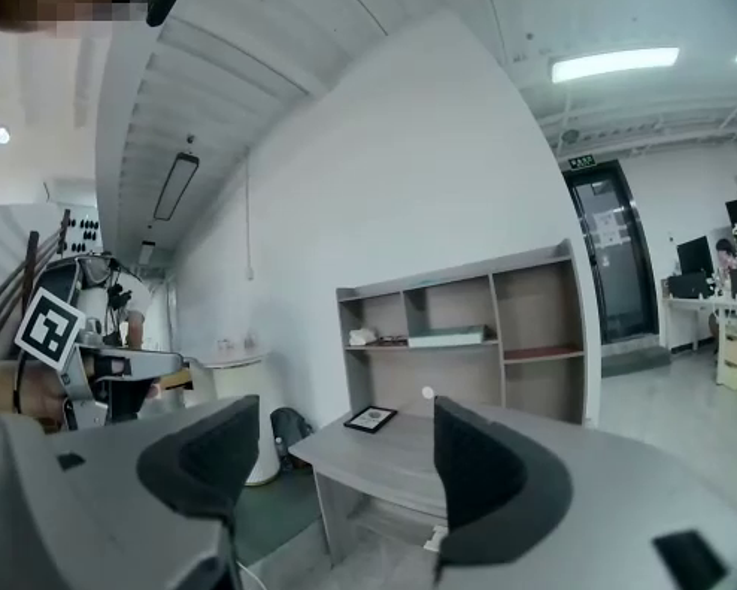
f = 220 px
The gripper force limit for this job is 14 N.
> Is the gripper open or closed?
The gripper is open.
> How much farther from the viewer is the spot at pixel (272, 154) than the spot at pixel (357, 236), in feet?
Depth difference is 1.4ft.
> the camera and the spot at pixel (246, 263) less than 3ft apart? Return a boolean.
false
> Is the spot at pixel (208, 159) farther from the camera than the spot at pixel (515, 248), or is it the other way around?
The more distant is the spot at pixel (208, 159).
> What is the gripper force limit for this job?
14 N
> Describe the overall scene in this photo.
A grey desk with a built-in shelf unit stands against a white wall in a room that looks like an office or workshop. A black-framed item lies on the desk, and a few things sit on the shelves. There is a dark-framed door and another work area on the right, and some equipment with a black-and-white square marker on the left.
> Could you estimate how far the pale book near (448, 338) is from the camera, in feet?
2.3ft from the camera.
